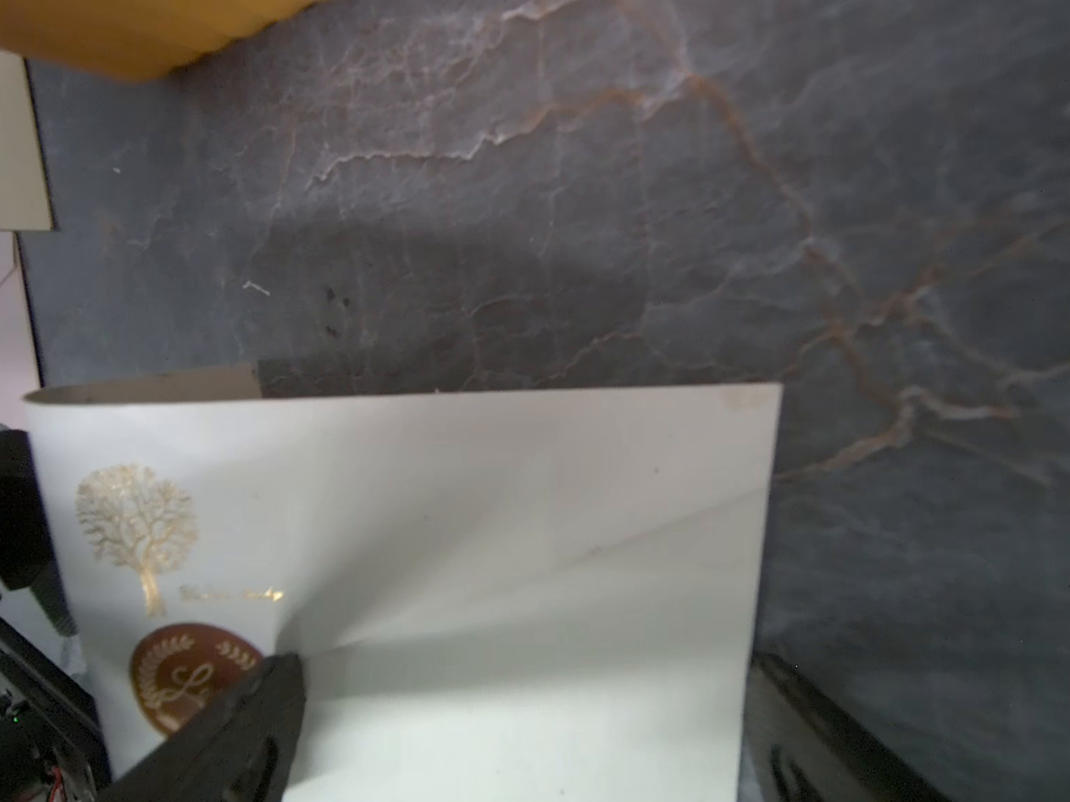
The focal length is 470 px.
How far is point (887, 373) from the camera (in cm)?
7.7
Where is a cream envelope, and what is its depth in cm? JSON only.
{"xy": [495, 556], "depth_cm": 9.5}
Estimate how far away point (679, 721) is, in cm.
9.9
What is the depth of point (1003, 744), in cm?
7.9
